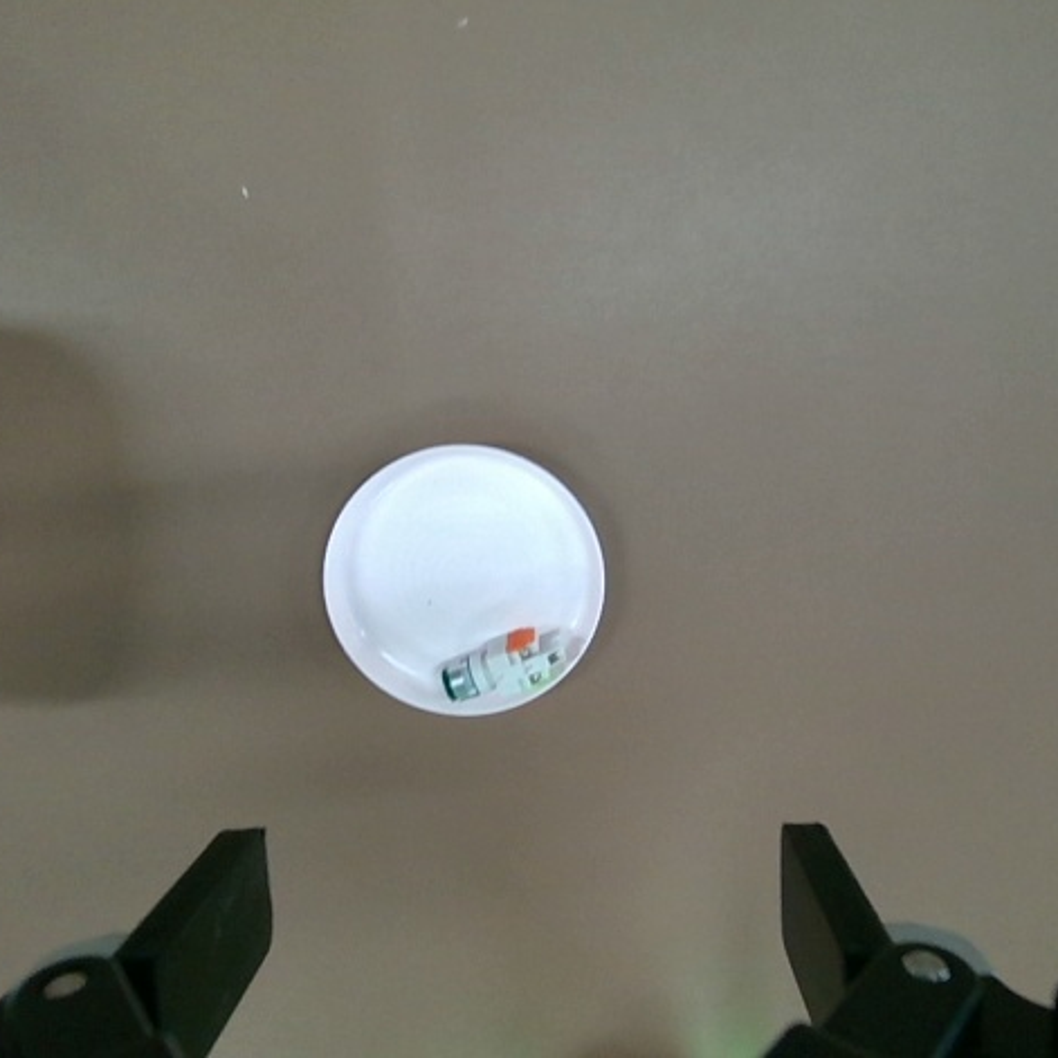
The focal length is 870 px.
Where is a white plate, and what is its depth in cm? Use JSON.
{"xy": [459, 546], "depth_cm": 58.3}
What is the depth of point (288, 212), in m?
0.537
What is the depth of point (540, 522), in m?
0.580
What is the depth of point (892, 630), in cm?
60.9
